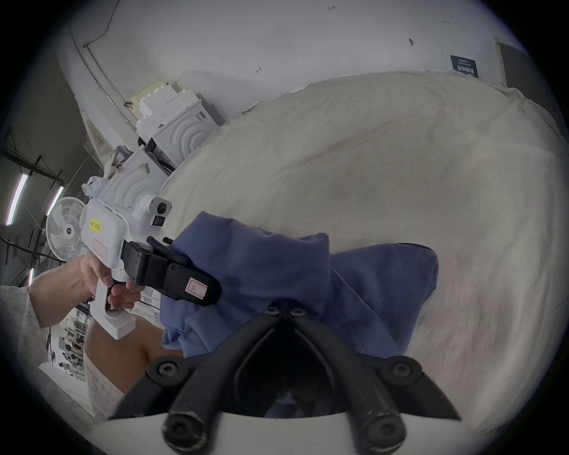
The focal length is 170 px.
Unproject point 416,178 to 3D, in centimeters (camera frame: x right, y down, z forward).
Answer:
(14.3, -5.3, 14.2)

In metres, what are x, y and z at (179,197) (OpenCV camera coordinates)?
(-0.350, -0.101, 0.490)

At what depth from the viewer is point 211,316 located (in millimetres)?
127

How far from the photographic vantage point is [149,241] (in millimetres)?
148

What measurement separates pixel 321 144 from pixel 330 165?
0.067 metres

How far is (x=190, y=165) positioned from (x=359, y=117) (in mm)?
784

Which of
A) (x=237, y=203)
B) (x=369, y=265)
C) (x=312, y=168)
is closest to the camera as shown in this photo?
(x=369, y=265)

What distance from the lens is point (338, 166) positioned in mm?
207

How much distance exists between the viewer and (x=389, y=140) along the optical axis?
189 mm

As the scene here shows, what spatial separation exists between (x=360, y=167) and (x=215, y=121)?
158.4 centimetres

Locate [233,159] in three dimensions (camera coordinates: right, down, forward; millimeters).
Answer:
(-134, -181, 413)

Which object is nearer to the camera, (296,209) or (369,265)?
(369,265)

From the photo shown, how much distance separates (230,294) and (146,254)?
92 mm

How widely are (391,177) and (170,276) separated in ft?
0.838

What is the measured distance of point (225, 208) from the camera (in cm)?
28.2

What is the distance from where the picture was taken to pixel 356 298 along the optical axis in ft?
0.324

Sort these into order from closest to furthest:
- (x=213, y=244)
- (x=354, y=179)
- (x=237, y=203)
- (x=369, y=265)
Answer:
(x=369, y=265) → (x=213, y=244) → (x=354, y=179) → (x=237, y=203)

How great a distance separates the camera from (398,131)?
0.625 feet

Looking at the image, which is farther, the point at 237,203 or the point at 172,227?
the point at 172,227

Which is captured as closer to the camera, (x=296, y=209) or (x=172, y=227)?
(x=296, y=209)

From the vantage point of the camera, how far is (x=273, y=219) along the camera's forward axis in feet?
0.680

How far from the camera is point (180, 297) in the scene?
13.8 centimetres

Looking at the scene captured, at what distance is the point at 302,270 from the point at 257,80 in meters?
1.337
